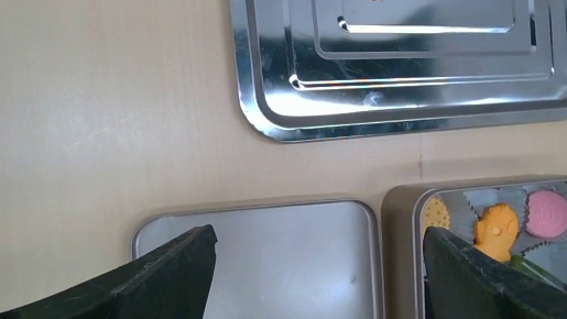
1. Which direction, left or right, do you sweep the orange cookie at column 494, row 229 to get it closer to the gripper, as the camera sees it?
Left.
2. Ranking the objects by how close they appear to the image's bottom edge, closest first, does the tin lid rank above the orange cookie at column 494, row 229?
Yes.
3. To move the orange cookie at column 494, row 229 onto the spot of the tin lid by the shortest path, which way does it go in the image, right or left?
Left.
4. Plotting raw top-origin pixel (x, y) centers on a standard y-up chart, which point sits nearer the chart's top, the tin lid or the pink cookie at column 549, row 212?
The tin lid.
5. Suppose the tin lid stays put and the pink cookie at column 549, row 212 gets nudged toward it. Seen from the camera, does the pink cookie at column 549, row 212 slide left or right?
Left.
